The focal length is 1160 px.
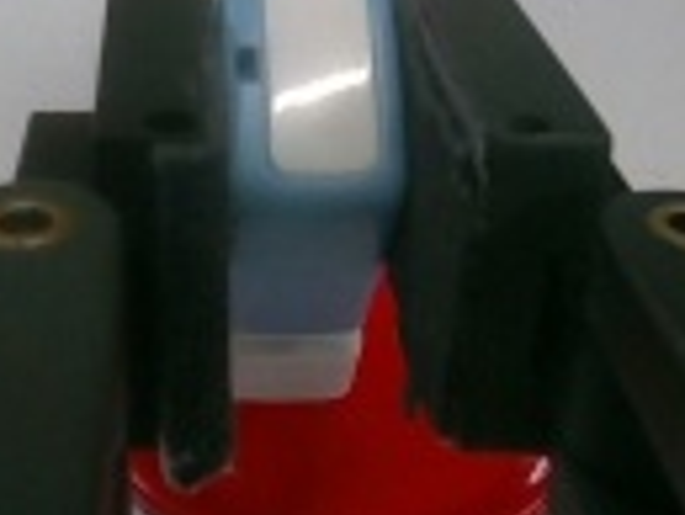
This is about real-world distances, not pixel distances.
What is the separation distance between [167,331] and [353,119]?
2.6cm

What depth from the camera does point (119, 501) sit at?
0.214 feet

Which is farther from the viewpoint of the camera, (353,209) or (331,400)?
(331,400)

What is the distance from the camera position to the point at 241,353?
12.0 cm

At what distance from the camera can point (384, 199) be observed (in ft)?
0.33

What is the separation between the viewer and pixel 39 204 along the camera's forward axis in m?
0.08

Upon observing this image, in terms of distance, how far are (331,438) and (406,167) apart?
0.05 meters

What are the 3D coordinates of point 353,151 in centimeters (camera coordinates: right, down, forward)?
(0.1, -0.9, 9.9)

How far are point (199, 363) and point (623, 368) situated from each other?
0.03 m

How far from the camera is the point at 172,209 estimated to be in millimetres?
84

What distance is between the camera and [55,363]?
0.07 m

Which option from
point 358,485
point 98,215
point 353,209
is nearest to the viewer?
point 98,215

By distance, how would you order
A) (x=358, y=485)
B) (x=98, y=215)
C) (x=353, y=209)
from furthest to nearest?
(x=358, y=485) → (x=353, y=209) → (x=98, y=215)

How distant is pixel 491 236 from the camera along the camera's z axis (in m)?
0.09

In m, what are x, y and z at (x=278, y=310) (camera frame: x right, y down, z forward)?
(-0.006, 0.005, 0.112)

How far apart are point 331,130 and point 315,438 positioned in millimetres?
54

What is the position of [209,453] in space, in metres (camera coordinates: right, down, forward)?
(-0.011, 0.016, 0.094)

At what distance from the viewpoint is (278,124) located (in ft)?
0.33

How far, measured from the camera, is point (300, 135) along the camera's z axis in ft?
0.32

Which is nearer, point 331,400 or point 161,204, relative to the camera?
point 161,204

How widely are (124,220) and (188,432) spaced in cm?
1.9

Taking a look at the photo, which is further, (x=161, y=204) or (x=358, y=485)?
(x=358, y=485)

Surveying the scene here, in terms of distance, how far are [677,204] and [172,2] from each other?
0.154ft
